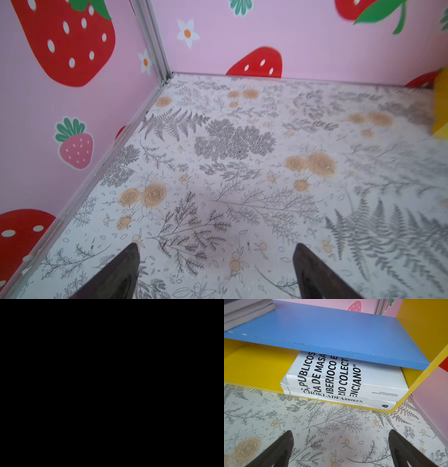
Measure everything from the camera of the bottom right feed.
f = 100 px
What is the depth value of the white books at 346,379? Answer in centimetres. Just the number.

18

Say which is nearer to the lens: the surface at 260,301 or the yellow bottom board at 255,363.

surface at 260,301

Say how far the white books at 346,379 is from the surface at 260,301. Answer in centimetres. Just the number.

22

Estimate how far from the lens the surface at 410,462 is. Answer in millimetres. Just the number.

65

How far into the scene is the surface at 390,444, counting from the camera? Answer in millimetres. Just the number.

91

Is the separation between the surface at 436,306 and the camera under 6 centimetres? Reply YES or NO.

NO.

